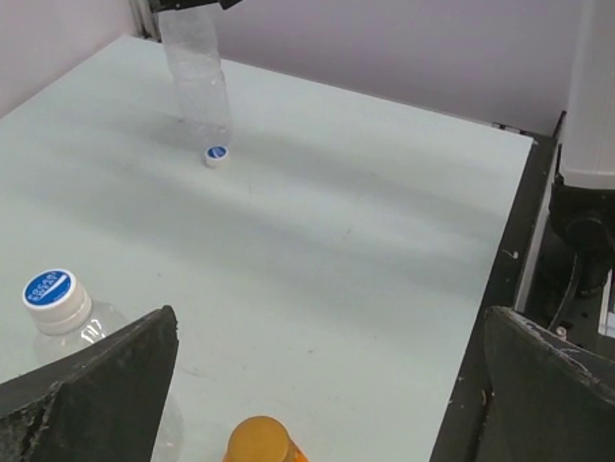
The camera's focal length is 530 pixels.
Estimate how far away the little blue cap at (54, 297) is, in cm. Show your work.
True size ≈ 3.5 cm
Endpoints: (40, 274), (74, 328)
Apparent size = √((74 − 40)² + (328 − 274)²) = 64 px
Depth = focal length × true size ÷ apparent size = 530 × 3.5 ÷ 64 = 29.0 cm
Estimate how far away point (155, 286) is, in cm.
55.4
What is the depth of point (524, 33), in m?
0.71
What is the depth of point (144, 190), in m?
0.65
